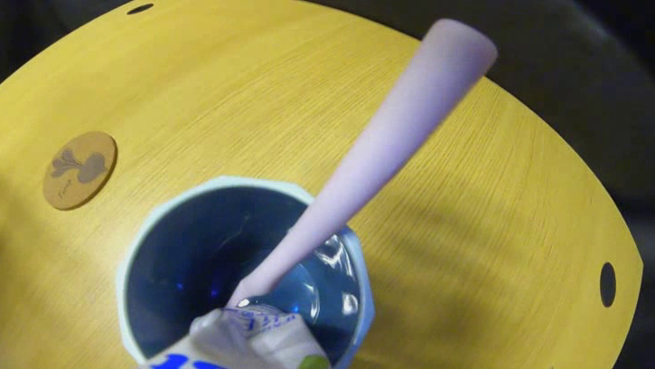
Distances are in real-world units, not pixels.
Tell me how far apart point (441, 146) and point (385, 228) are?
0.357 feet

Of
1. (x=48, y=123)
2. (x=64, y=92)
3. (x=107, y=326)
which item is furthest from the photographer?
(x=64, y=92)

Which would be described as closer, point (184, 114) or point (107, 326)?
point (107, 326)

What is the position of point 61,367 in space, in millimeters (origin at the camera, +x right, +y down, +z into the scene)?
(-197, 145, 102)

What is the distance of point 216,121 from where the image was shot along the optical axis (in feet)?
0.739

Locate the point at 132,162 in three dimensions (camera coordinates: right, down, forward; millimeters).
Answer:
(-155, -29, 198)

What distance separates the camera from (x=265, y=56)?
10.93 inches

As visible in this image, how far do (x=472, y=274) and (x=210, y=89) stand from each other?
28.2cm

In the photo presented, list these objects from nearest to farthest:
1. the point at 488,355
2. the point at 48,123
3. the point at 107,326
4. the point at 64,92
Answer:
1. the point at 107,326
2. the point at 488,355
3. the point at 48,123
4. the point at 64,92

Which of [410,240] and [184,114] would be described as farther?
[184,114]

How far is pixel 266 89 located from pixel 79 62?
0.996 ft

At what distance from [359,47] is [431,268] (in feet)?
0.914

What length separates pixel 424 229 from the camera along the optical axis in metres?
0.199

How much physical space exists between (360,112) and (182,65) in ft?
0.631

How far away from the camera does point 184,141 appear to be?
21.2cm

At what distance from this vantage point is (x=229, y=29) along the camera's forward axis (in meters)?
0.307

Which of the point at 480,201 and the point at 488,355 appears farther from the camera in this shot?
the point at 480,201

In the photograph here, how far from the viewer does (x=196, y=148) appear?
210mm

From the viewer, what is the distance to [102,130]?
0.211 m

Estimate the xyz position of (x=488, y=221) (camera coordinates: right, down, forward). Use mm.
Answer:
(135, 25, 213)

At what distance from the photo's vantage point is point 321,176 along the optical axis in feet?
0.688

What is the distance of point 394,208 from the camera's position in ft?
0.669

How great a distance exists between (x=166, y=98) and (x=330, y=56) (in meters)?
0.173
